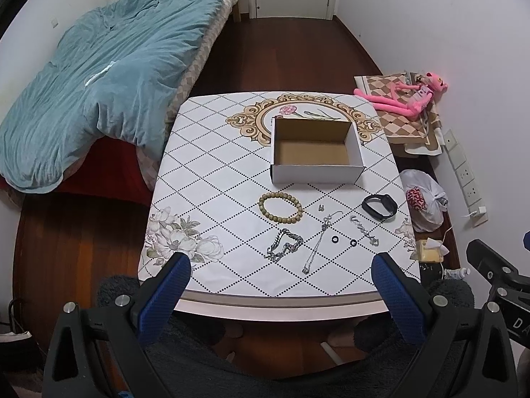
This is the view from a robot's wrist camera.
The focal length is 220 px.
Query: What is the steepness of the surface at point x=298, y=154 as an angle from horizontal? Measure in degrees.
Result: Approx. 1 degree
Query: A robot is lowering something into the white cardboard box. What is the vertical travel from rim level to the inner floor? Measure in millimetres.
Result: Approx. 66 mm
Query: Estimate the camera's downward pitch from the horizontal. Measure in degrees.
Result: Approx. 65 degrees
